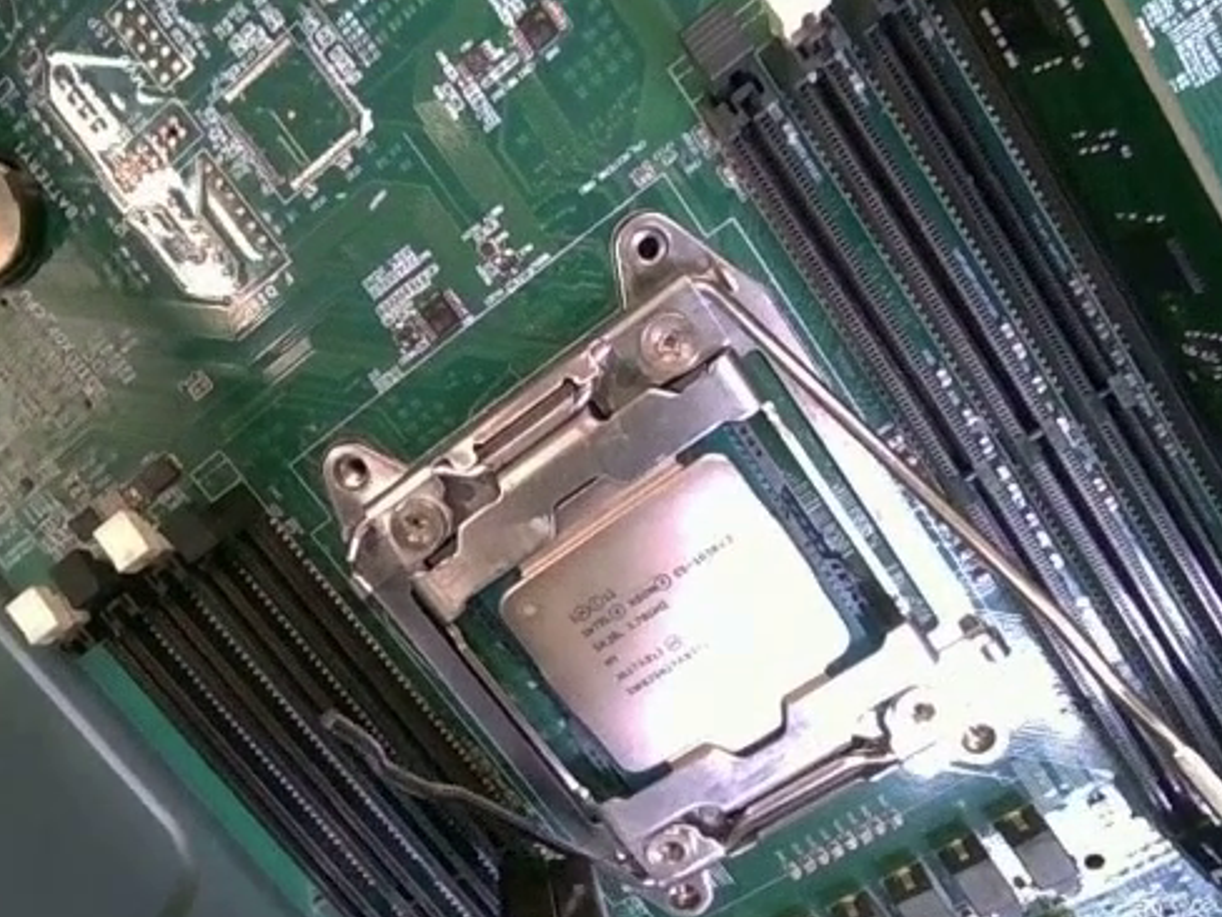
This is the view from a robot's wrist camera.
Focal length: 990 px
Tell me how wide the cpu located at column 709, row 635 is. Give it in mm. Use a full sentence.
Edge to edge, the cpu located at column 709, row 635 spans 42 mm.
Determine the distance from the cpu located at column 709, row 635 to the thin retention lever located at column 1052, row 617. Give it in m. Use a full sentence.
A straight line from the cpu located at column 709, row 635 to the thin retention lever located at column 1052, row 617 would be 0.052 m long.
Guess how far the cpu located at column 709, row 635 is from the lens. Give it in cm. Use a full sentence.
The camera is separated from the cpu located at column 709, row 635 by 15.2 cm.
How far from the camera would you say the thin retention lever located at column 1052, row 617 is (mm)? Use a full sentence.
The camera sees the thin retention lever located at column 1052, row 617 at a depth of 148 mm.
